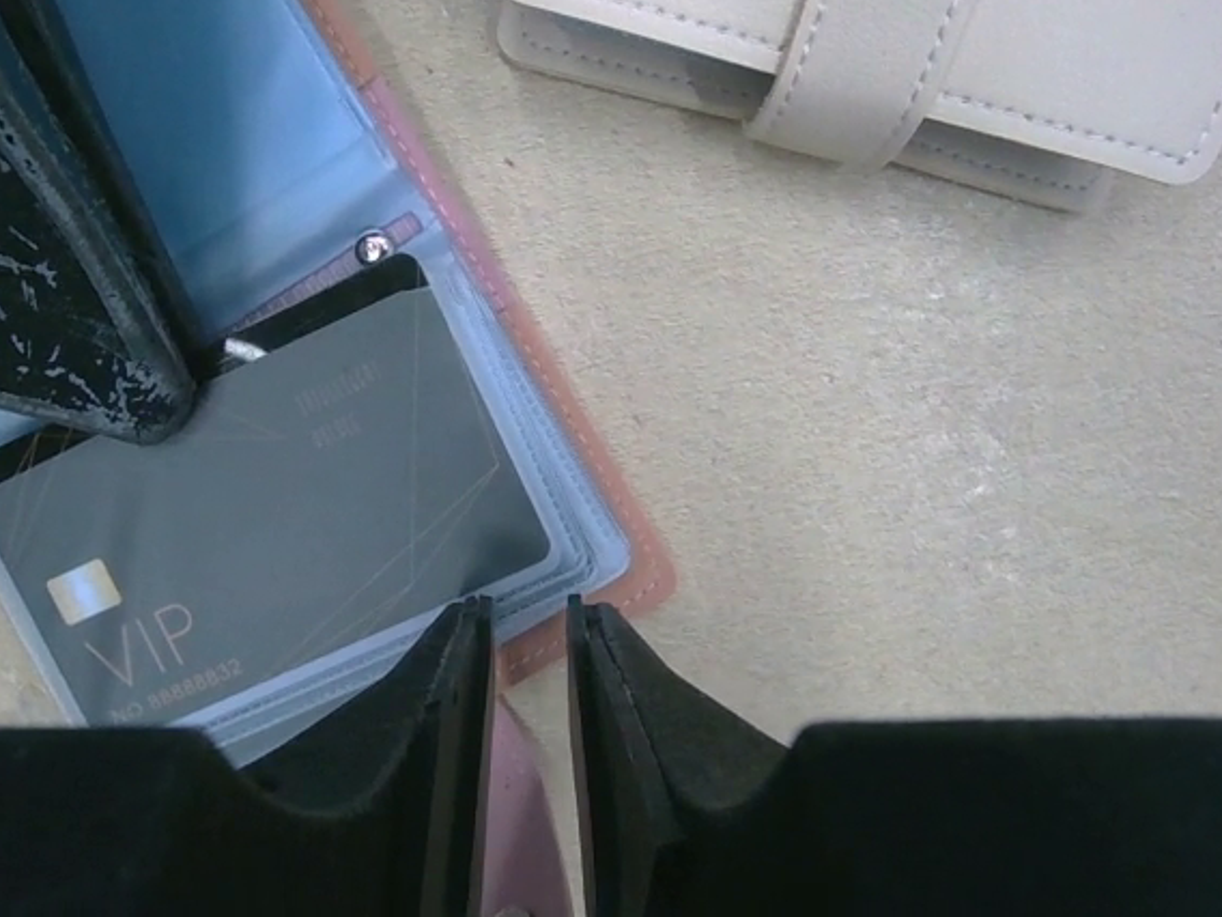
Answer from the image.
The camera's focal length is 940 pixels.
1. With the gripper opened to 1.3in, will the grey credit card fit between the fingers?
no
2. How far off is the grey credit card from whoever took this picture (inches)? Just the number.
6.0
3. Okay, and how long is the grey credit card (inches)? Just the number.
3.3
